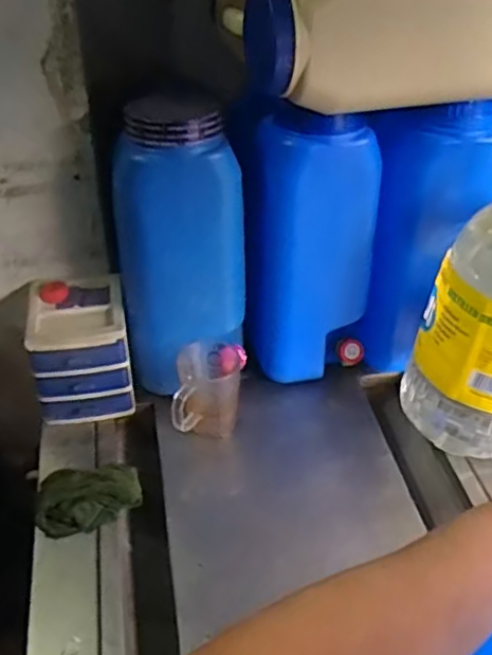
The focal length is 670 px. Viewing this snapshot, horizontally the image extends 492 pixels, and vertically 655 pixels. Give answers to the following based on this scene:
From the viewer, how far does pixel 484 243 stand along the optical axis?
2.655 feet

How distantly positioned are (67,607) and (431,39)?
76.1cm

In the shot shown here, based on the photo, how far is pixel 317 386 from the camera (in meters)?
1.04

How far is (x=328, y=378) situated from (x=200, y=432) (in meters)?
0.23

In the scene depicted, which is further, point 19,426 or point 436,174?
point 19,426

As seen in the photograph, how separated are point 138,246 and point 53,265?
17.1 cm

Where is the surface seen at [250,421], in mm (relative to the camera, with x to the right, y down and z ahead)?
(6, 141, 1002)

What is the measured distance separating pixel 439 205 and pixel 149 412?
20.10 inches

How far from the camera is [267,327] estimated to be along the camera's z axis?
100.2 cm

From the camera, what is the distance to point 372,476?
35.08 inches

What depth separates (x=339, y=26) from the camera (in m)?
0.73

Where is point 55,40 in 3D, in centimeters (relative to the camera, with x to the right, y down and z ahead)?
(-23.2, -34.9, 83.0)

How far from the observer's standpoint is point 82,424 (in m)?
0.97

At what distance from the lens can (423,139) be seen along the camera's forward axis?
2.836 ft

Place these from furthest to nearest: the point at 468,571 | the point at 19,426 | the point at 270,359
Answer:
the point at 19,426 → the point at 270,359 → the point at 468,571

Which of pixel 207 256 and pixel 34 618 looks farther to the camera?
pixel 207 256

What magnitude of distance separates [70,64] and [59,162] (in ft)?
0.44

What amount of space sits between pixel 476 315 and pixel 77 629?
0.58m

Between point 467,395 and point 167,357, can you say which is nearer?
point 467,395

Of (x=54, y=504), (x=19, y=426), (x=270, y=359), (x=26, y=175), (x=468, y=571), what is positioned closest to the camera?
(x=468, y=571)

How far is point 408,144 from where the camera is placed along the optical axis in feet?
2.85

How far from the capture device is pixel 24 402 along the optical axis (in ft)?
3.71

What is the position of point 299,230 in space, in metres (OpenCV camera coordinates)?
(0.073, -0.132, 0.911)
